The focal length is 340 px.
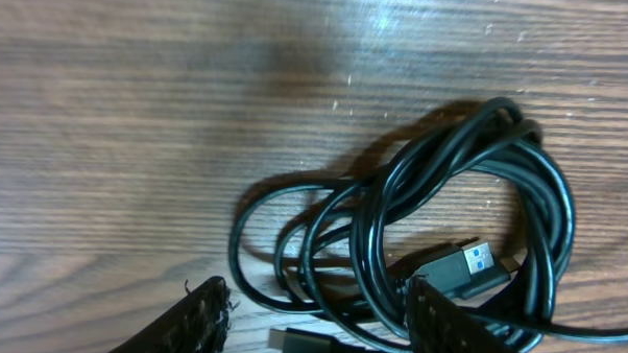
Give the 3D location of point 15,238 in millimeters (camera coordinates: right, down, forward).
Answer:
(-134, 28, 153)

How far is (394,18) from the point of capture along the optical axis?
0.395 feet

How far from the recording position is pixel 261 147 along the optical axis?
138 millimetres

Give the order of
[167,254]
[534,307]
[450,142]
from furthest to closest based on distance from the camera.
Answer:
[167,254], [534,307], [450,142]

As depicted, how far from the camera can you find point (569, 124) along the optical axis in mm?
133

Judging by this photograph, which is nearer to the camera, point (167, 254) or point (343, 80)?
point (343, 80)

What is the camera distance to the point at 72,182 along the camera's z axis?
0.470 feet

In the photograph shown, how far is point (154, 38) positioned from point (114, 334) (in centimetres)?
14.6

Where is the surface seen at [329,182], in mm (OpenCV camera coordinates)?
(6, 2, 141)

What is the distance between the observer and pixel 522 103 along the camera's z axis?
0.428 ft

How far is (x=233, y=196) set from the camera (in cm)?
14.5

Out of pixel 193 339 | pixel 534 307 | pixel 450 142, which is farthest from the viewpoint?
pixel 534 307

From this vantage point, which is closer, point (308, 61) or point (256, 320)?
point (308, 61)

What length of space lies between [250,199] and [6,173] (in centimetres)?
10.2

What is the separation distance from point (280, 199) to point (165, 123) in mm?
55

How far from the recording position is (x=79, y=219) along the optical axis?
0.150 metres

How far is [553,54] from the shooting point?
0.407ft

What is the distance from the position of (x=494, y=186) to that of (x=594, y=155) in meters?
0.042

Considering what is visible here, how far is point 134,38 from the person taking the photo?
124 millimetres

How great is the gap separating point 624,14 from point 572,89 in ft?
0.095

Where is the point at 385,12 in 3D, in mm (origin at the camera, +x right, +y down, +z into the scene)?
(26, -59, 120)

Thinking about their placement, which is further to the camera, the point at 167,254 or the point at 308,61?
the point at 167,254

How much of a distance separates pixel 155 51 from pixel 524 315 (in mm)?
176
